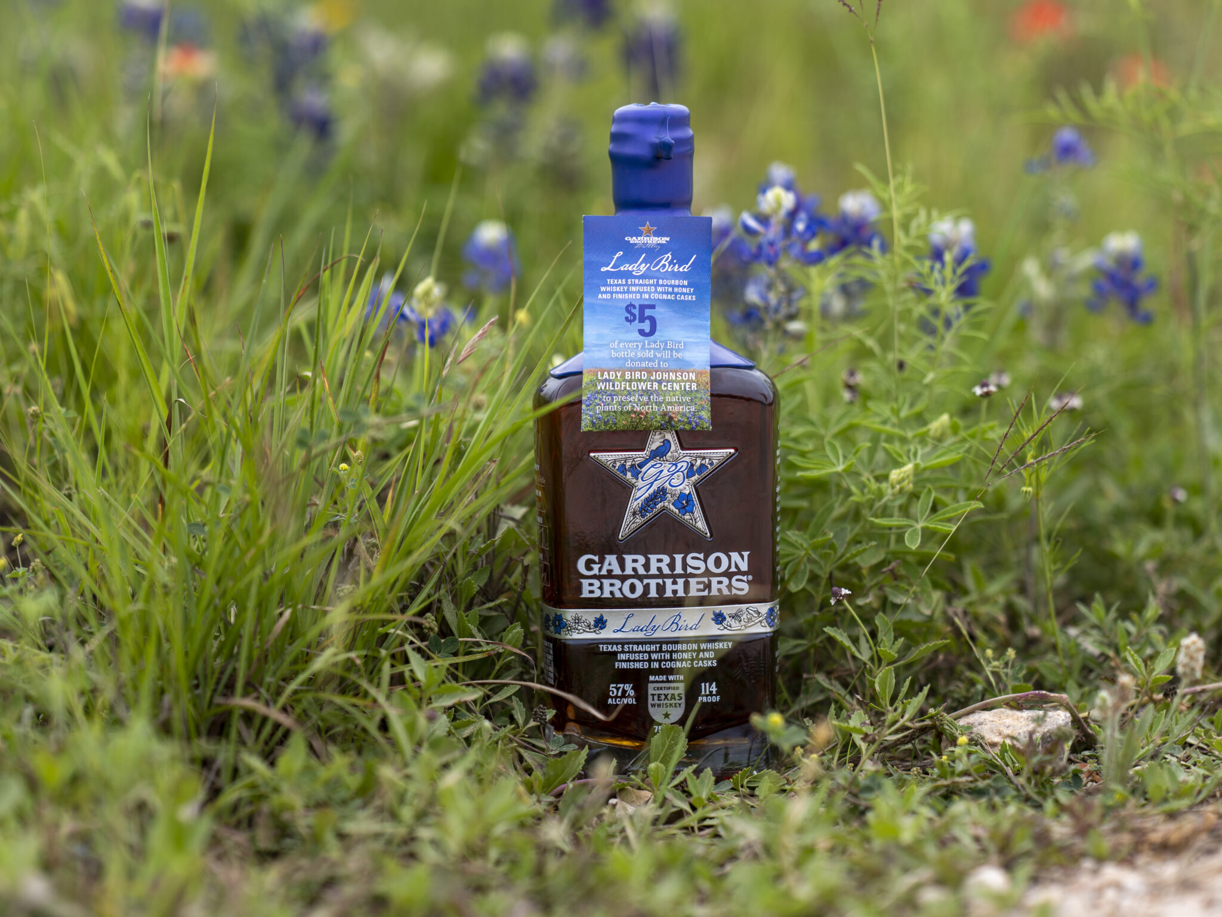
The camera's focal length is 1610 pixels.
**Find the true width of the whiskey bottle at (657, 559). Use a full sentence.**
The breadth of the whiskey bottle at (657, 559) is about 93 mm.

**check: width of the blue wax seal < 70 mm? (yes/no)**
yes

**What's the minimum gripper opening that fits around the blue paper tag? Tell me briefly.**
The blue paper tag has a width of 48 mm.

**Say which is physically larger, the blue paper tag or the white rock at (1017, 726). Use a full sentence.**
Size-wise, of the white rock at (1017, 726) and the blue paper tag, the bigger one is the blue paper tag.

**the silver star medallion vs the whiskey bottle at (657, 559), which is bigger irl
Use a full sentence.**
Judging true size, the larger of the silver star medallion and the whiskey bottle at (657, 559) is the whiskey bottle.

